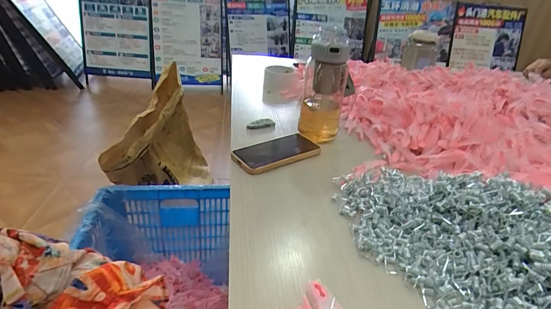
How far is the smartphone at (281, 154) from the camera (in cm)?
60.4
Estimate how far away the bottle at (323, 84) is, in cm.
63.6
